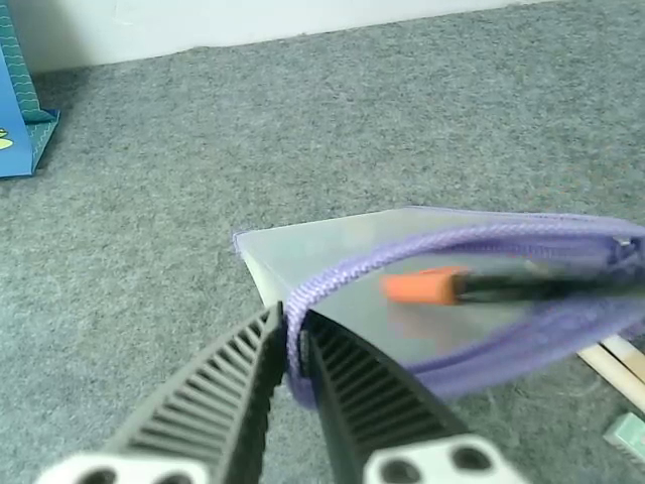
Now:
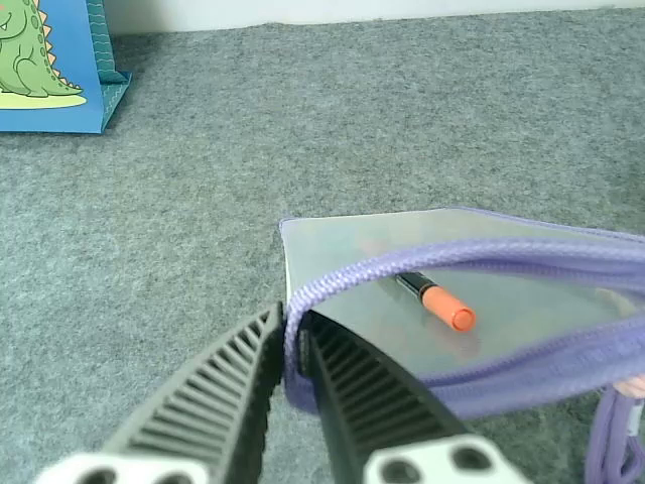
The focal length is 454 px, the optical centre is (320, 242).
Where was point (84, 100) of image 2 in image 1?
[10, 143]
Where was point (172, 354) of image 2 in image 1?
[126, 390]
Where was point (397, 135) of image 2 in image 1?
[330, 145]
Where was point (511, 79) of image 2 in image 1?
[432, 80]
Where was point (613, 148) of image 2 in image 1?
[531, 136]
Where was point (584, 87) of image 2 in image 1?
[499, 81]
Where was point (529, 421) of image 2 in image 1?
[481, 406]
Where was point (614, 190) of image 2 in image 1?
[536, 175]
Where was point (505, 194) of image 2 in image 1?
[437, 190]
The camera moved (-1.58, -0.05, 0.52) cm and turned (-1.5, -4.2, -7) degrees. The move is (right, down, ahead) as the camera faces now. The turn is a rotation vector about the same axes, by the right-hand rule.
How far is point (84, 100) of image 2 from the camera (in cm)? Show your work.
In image 1: (10, 143)
Lens distortion: small
Corrected for the turn = (10, 143) rotated by (1.5, 4.2, 7) degrees = (69, 101)
Disparity in x = 69 - 84 = -15 px
Pixels from centre = 69 - 320 = -251 px
Depth = (focal length * move right - pixels from centre * move ahead) / disparity = (454 * (-1.58) - (-251) * 0.52) / (-15) = (-717.32 - (-130.52)) / (-15) = -586.8 / (-15) = 39.1 cm
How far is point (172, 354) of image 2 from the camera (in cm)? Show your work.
In image 1: (126, 390)
Lens distortion: small
Corrected for the turn = (126, 390) rotated by (1.5, 4.2, 7) degrees = (150, 351)
Disparity in x = 150 - 172 = -22 px
Pixels from centre = 150 - 320 = -170 px
Depth = (focal length * move right - pixels from centre * move ahead) / disparity = (454 * (-1.58) - (-170) * 0.52) / (-22) = (-717.32 - (-88.4)) / (-22) = -628.92 / (-22) = 28.6 cm
